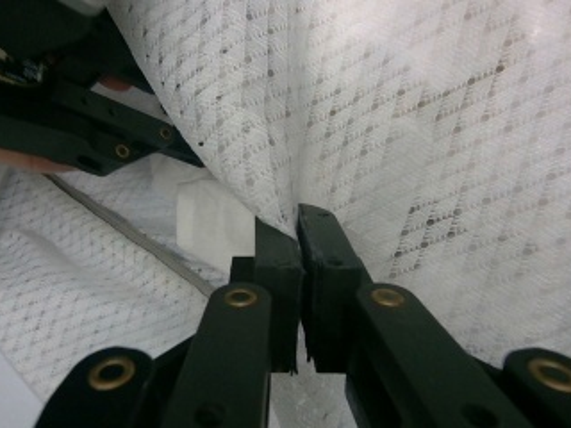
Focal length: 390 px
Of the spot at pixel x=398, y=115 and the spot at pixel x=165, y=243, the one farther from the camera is the spot at pixel x=165, y=243.
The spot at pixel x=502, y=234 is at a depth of 137 mm.
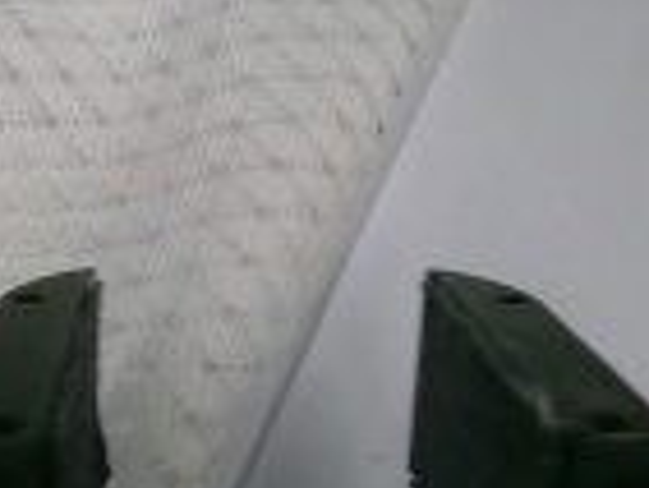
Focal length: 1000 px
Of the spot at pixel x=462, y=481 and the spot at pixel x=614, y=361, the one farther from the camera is the spot at pixel x=614, y=361.
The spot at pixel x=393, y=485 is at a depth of 125 mm.
